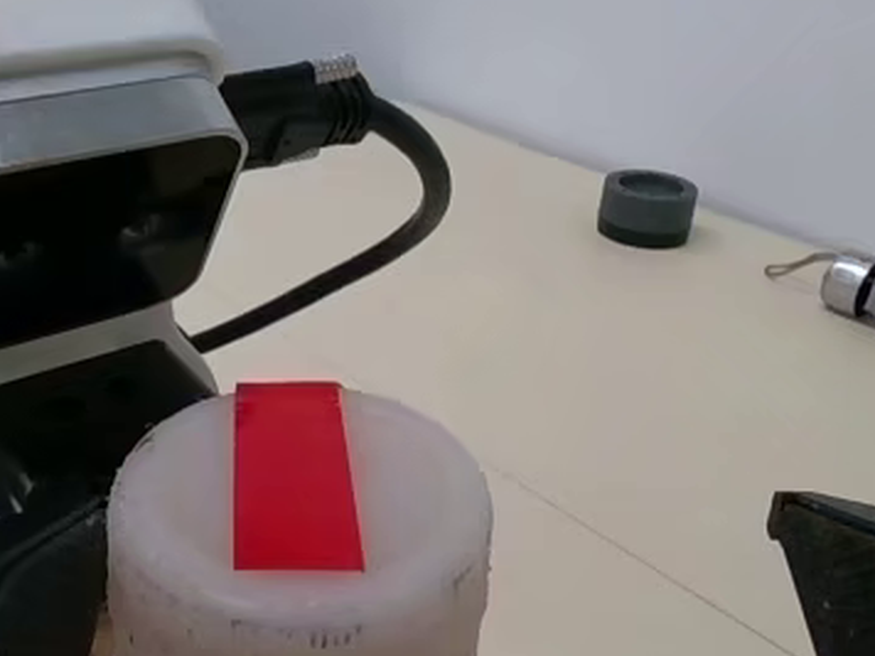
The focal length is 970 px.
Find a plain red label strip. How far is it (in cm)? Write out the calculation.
Position in the image: (298, 524)
Opposite edges: (234, 476), (350, 476)
Apparent size = 350 - 234 = 116 px
Actual size ≈ 1.3 cm
Depth = focal length * actual size / apparent size = 970 * 1.3 / 116 = 10.9 cm
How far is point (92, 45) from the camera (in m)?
0.123
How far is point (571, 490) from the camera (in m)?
0.422
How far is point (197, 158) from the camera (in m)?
0.131
